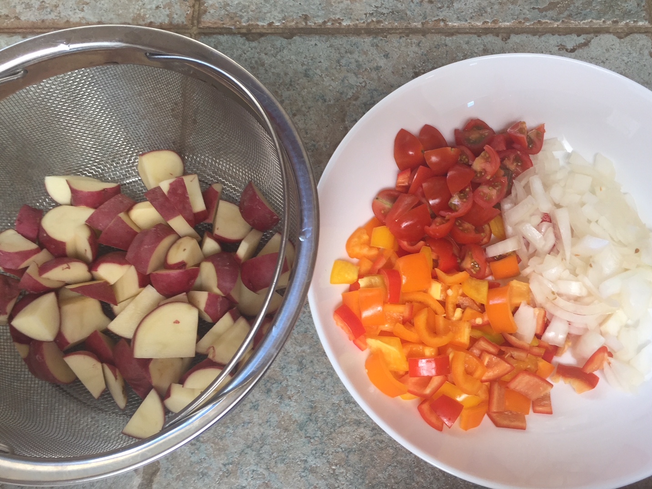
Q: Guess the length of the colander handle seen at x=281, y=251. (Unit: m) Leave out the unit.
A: 0.144
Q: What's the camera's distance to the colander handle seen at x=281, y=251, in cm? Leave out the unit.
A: 26.0
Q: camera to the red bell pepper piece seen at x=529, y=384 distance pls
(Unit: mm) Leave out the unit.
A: 293
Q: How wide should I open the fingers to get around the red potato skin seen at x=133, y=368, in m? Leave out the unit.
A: 0.017
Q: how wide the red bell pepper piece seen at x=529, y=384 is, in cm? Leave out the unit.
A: 1.4
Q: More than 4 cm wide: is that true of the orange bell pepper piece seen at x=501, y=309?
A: No
